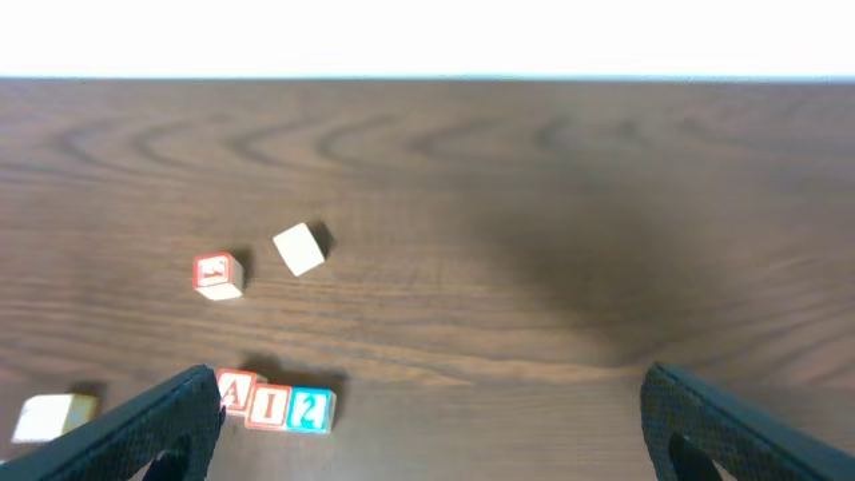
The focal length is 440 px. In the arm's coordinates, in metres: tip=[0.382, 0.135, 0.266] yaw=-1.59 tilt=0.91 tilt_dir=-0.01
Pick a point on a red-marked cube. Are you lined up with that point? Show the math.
Red-marked cube: pixel (269, 412)
Spot straight below the gripper: (429, 445)
Offset right in the image ≈ -0.119 m
Offset up in the image ≈ 0.020 m
Image right, in the arm's axes = (cos(yaw), sin(yaw)) = (cos(-1.59), sin(-1.59)) = (-0.019, -1.000)
Image up, in the arm's axes = (-sin(yaw), cos(yaw)) = (1.000, -0.019)
Move = offset right · image right + offset up · image up = -0.119 · (-0.019, -1.000) + 0.020 · (1.000, -0.019) = (0.022, 0.119) m
Target = tip + move = (0.382, 0.135) + (0.022, 0.119) = (0.404, 0.254) m
Distance to move = √(0.022² + 0.119²) = 0.121 m
Lined up (within 0.02 m)? 0.121 ≥ 0.02, so no
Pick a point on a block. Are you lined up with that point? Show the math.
Block: pixel (218, 271)
Spot straight below the gripper: (429, 445)
Offset right in the image ≈ -0.182 m
Offset up in the image ≈ 0.133 m
Image right, in the arm's axes = (cos(yaw), sin(yaw)) = (cos(-1.59), sin(-1.59)) = (-0.019, -1.000)
Image up, in the arm's axes = (-sin(yaw), cos(yaw)) = (1.000, -0.019)
Move = offset right · image right + offset up · image up = -0.182 · (-0.019, -1.000) + 0.133 · (1.000, -0.019) = (0.136, 0.179) m
Target = tip + move = (0.382, 0.135) + (0.136, 0.179) = (0.518, 0.314) m
Distance to move = √(0.136² + 0.179²) = 0.225 m
Lined up (within 0.02 m)? 0.225 ≥ 0.02, so no
